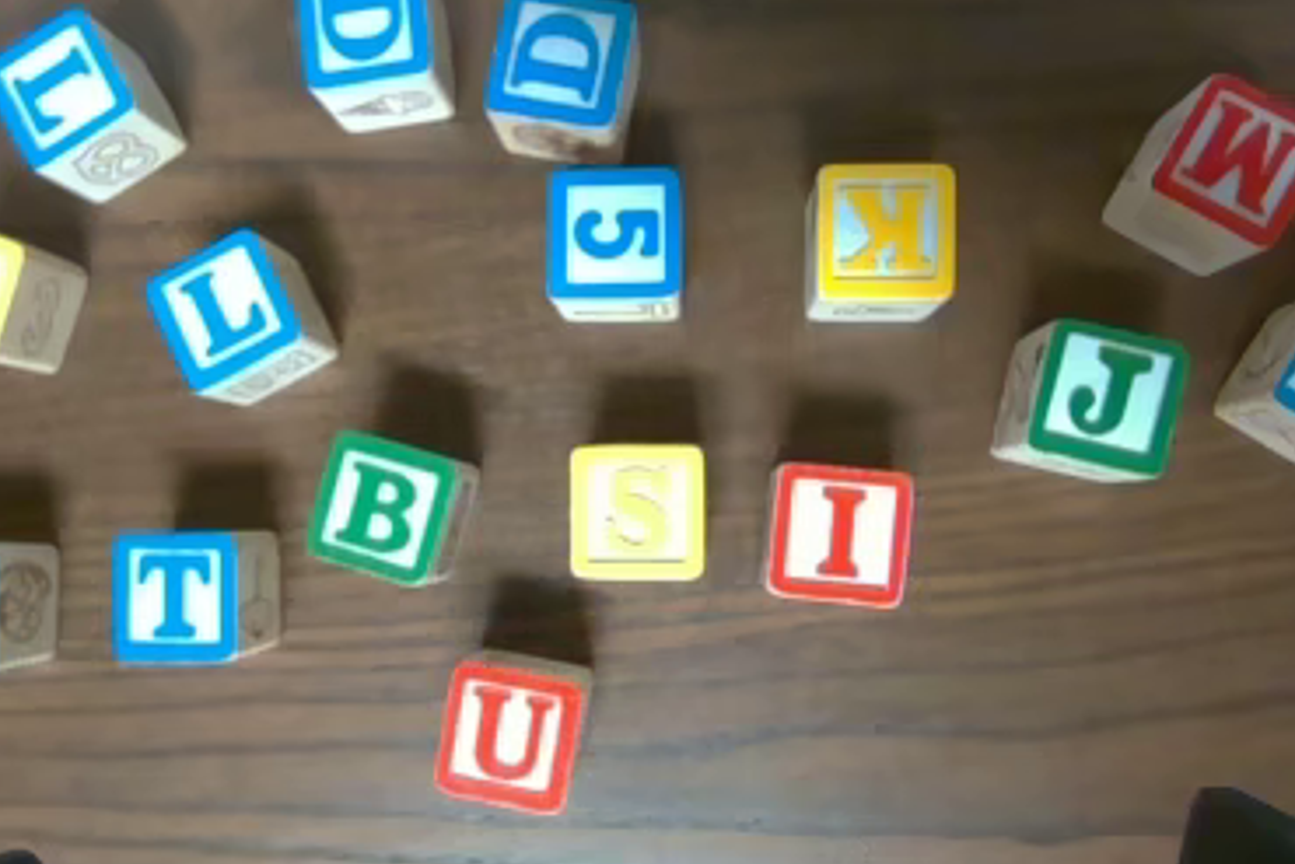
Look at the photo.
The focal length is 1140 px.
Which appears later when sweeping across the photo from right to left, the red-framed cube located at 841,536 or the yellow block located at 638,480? The yellow block.
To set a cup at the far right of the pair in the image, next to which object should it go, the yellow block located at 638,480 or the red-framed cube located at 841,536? The red-framed cube.
